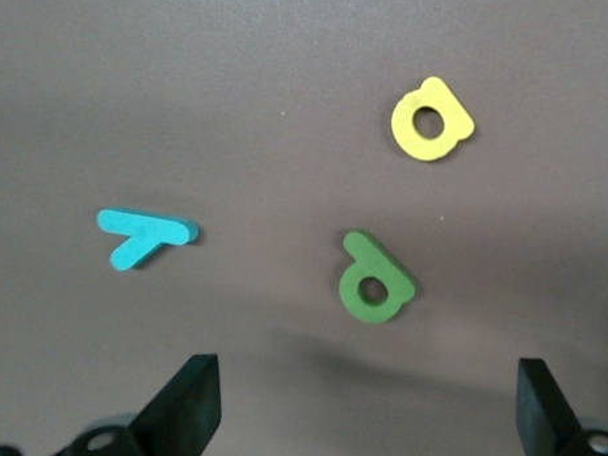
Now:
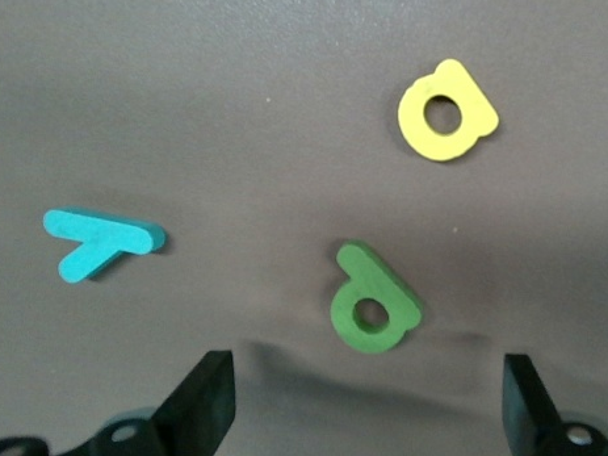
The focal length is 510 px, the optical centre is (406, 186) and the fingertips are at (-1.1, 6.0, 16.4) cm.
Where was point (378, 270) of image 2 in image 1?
[378, 253]
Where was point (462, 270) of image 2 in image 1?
[448, 251]
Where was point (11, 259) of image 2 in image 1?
[69, 252]
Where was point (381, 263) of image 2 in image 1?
[381, 247]
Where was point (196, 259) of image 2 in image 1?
[224, 248]
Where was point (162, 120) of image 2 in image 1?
[194, 132]
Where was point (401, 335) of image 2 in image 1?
[398, 307]
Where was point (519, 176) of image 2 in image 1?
[493, 172]
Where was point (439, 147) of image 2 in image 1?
[426, 149]
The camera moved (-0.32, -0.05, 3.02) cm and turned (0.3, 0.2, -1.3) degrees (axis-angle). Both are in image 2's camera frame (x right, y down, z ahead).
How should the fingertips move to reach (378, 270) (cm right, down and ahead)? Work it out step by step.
Same point in image 1: (378, 253)
Lens distortion: small
Corrected for the turn = (378, 253) rotated by (-0.3, -0.2, 1.3) degrees = (375, 255)
Shift in y = 255 − 270 = -15 px
Pixels from centre = 255 − 186 = 69 px
Depth = (focal length × move down − pixels from centre × move ahead) / shift = (510 × (-0.05) − 69 × 3.02) / (-15) = (-25.5 − 208.38) / (-15) = -233.88 / (-15) = 15.6 cm
Right of the camera = (x − centre x) × depth / focal length = (378 − 406) × 15.6 / 510 = -0.9 cm
Down from the camera = (y − centre y) × depth / focal length = (270 − 186) × 15.6 / 510 = 2.6 cm
From the fingertips = (right, down, depth) − fingertips = (-0.9, 2.6, 15.6) − (-1.1, 6.0, 16.4) = (0.2, -3.4, -0.8) cm
Between the fingers? no
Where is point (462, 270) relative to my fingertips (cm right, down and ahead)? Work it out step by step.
Same point in image 1: (448, 251)
Lens distortion: small
Corrected for the turn = (448, 251) rotated by (-0.3, -0.2, 1.3) degrees = (445, 255)
Shift in x = 445 − 462 = -17 px
Pixels from centre = 445 − 406 = 39 px
Depth = (focal length × move right − pixels from centre × move ahead) / shift = (510 × (-0.32) − 39 × 3.02) / (-17) = (-163.2 − 117.78) / (-17) = -280.98 / (-17) = 16.5 cm
Right of the camera = (x − centre x) × depth / focal length = (462 − 406) × 16.5 / 510 = 1.8 cm
Down from the camera = (y − centre y) × depth / focal length = (270 − 186) × 16.5 / 510 = 2.7 cm
From the fingertips = (right, down, depth) − fingertips = (1.8, 2.7, 16.5) − (-1.1, 6.0, 16.4) = (2.9, -3.3, 0.1) cm
Between the fingers? no
